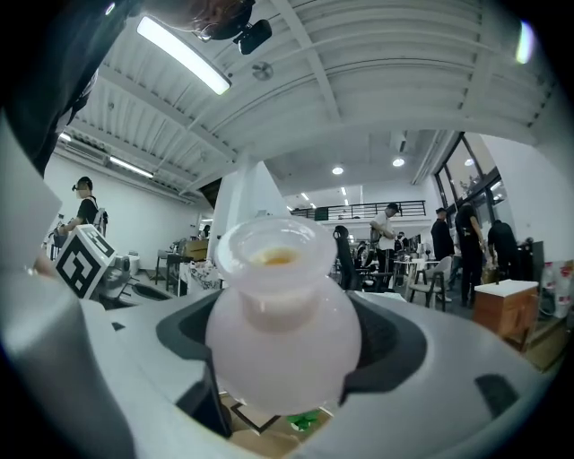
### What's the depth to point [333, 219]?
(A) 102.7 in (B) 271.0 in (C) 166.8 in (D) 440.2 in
B

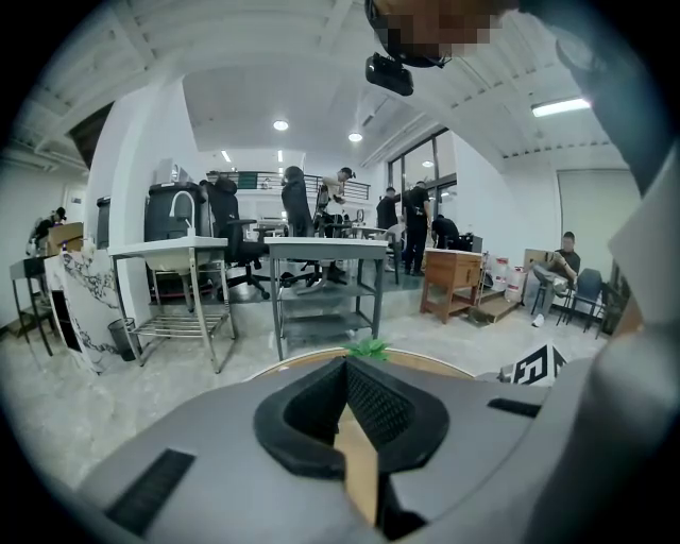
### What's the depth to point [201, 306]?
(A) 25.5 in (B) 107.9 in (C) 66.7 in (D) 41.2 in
A

